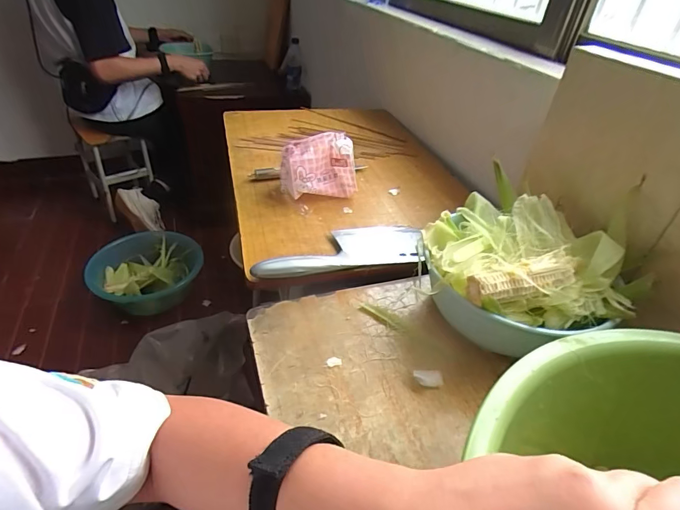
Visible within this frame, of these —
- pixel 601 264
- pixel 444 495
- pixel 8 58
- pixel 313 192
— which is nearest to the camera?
pixel 444 495

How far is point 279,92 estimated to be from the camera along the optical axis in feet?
3.521

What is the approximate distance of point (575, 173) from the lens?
447mm

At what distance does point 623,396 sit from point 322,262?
29.8 cm

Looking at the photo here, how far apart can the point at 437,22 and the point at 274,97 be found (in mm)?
548

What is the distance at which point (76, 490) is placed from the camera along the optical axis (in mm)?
210

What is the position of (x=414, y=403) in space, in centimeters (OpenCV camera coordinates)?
(6.8, 13.7, 36.4)

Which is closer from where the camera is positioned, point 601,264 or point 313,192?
point 601,264

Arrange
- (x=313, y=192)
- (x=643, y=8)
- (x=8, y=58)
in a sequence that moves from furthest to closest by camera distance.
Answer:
(x=8, y=58)
(x=643, y=8)
(x=313, y=192)

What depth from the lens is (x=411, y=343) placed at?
0.414m

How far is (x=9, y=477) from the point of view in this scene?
186 mm

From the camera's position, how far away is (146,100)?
37.85 inches

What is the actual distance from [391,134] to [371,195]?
188 mm

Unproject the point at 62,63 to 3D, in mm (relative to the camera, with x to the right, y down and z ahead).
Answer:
(-578, -398, 826)

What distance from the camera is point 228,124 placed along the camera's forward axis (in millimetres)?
694

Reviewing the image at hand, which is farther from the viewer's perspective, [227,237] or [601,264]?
[227,237]

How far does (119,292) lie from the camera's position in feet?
3.389

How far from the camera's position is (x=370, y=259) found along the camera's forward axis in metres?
0.485

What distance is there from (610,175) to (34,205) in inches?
51.34

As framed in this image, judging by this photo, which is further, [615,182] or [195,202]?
[195,202]

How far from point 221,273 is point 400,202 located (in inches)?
32.91

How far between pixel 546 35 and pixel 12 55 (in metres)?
1.126

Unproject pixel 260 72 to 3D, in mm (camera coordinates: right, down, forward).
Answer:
(-219, -507, 1102)
